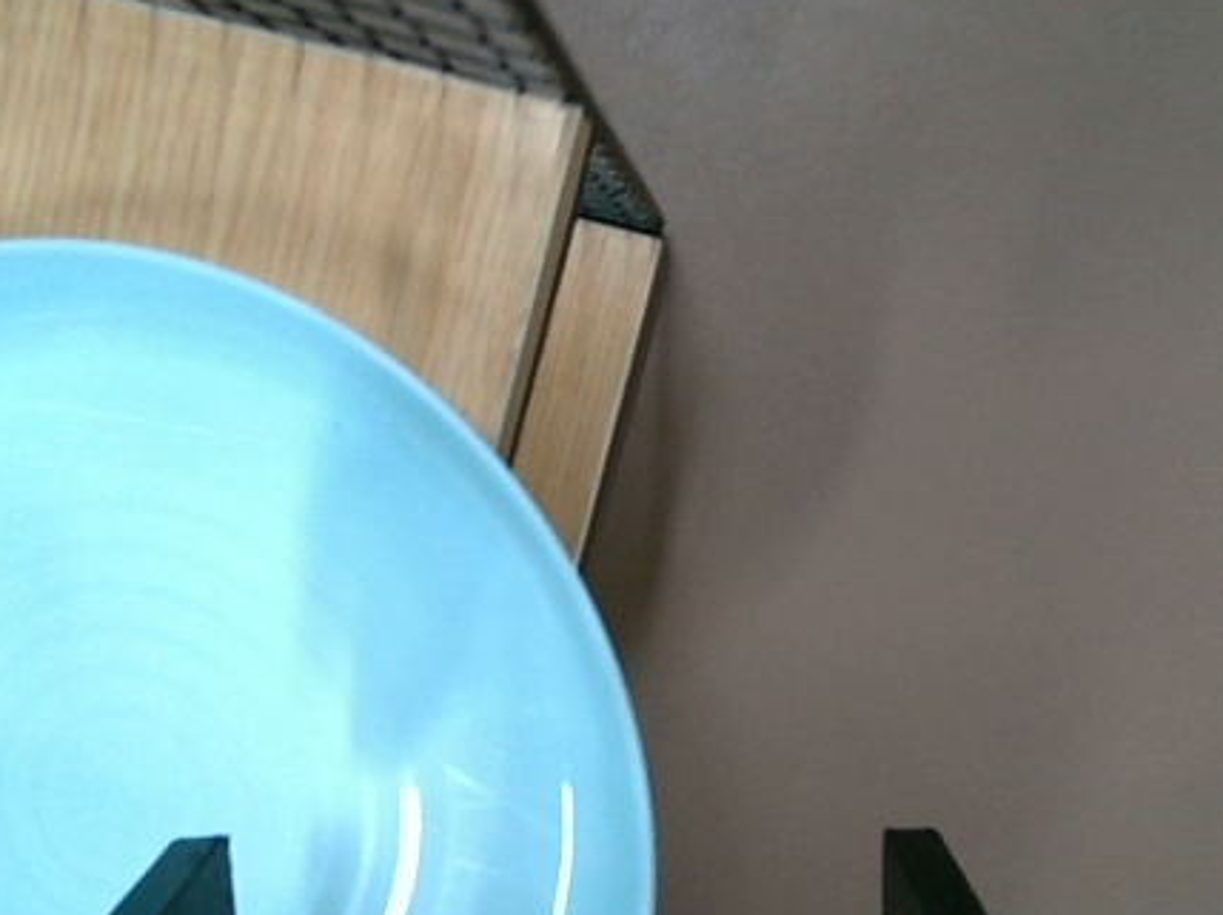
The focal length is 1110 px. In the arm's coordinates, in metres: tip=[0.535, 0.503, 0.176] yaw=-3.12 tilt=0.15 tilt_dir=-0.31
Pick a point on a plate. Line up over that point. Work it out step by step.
Plate: pixel (106, 560)
Where the gripper would land: (564, 838)
Error right in the picture ≈ -0.074 m
Error up in the picture ≈ 0.043 m
Picture right, in the arm's axes = (cos(yaw), sin(yaw)) = (cos(-3.12), sin(-3.12)) = (-1.000, -0.022)
Picture up, in the arm's axes = (-sin(yaw), cos(yaw)) = (0.022, -1.000)
Move = error right × picture right + error up × picture up = -0.074 × (-1.000, -0.022) + 0.043 × (0.022, -1.000) = (0.075, -0.041) m
New position = tip + move = (0.535, 0.503) + (0.075, -0.041) = (0.610, 0.462) m
Distance to move = √(0.075² + (-0.041)²) = 0.085 m
Lined up before the move (within 0.02 m)? 0.085 ≥ 0.02, so no
